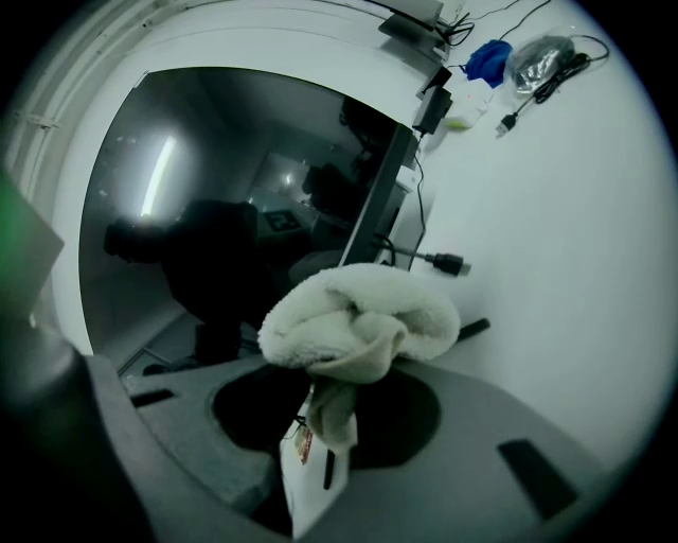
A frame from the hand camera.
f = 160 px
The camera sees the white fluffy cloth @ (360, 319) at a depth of 68 mm.
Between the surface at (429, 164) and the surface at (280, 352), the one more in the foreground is the surface at (280, 352).
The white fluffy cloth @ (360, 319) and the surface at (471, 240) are 157 mm apart.
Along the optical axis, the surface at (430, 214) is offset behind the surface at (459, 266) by 84 mm.
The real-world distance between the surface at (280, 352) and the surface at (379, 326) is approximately 44 mm.
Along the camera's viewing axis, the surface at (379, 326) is 63 mm out.
